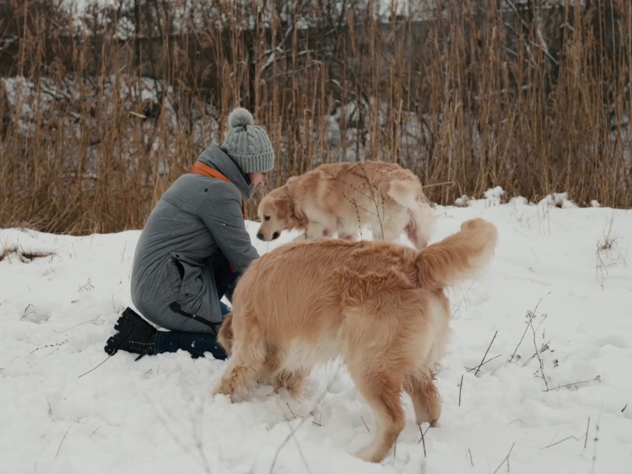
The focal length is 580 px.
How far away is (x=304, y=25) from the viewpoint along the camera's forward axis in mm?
8195

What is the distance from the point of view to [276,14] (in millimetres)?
7077

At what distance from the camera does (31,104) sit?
613 centimetres

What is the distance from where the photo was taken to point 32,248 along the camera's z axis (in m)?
4.74

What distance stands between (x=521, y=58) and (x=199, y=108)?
364cm

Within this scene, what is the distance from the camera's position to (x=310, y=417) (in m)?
2.39

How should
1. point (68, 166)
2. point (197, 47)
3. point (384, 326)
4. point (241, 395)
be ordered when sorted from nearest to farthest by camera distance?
point (384, 326) → point (241, 395) → point (68, 166) → point (197, 47)

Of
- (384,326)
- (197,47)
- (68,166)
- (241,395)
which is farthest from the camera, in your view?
(197,47)

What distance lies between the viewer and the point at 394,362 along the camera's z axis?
6.64ft

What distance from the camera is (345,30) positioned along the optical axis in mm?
8247

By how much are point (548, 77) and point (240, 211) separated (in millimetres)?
5178

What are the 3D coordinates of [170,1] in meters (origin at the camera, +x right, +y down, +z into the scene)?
(-1.73, -2.80, 6.85)

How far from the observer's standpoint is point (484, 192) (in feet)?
21.2

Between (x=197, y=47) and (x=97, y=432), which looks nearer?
(x=97, y=432)

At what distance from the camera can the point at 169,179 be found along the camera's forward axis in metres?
6.08

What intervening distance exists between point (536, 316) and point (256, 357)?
6.17ft

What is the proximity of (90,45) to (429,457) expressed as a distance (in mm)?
6543

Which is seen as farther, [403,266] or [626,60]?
[626,60]

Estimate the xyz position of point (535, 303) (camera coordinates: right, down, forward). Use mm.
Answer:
(1398, 422, 3757)

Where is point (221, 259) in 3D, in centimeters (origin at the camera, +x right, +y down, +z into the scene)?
(-57, 13, 347)

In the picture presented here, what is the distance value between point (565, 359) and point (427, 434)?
1033mm

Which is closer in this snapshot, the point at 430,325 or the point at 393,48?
the point at 430,325

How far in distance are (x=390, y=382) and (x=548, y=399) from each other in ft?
2.78
